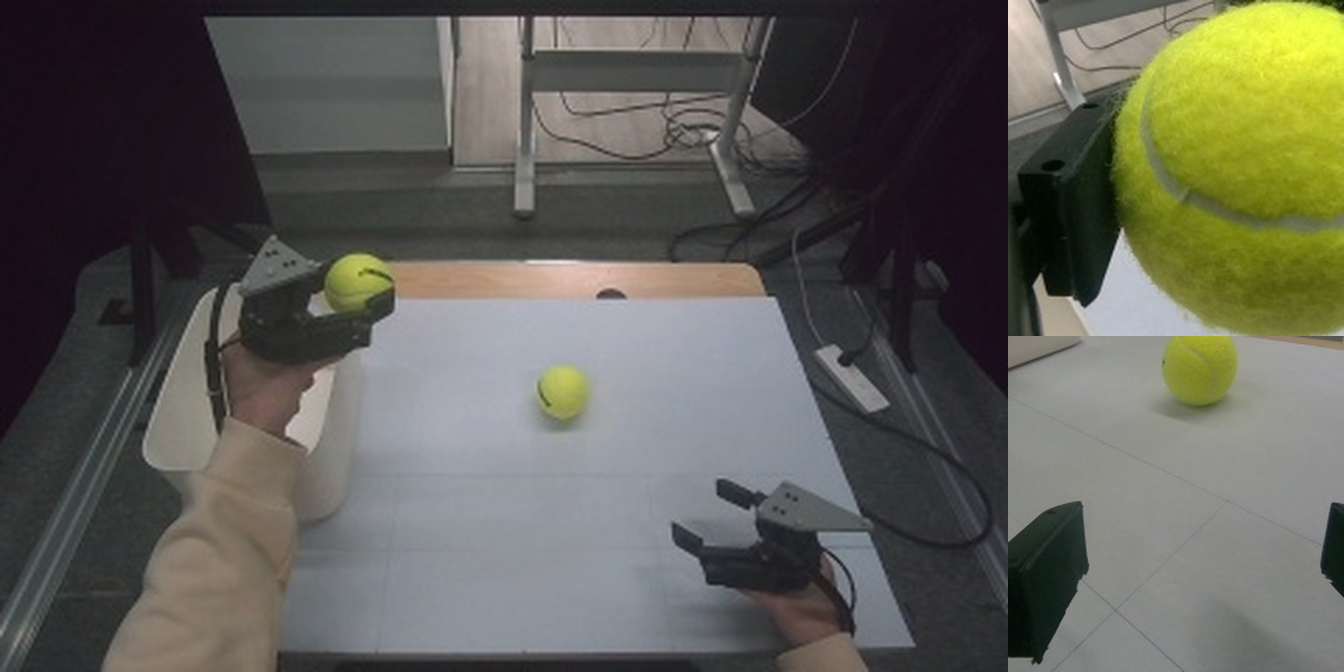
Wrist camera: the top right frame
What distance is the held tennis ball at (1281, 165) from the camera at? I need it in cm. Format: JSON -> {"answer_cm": 7.2}
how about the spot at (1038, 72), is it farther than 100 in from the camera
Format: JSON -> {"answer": false}
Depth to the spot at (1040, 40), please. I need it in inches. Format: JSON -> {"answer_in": 92.4}
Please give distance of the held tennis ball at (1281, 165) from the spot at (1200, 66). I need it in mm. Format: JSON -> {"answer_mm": 24}
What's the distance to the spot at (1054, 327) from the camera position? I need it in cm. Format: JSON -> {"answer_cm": 34.7}
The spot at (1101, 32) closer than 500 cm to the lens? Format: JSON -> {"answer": true}
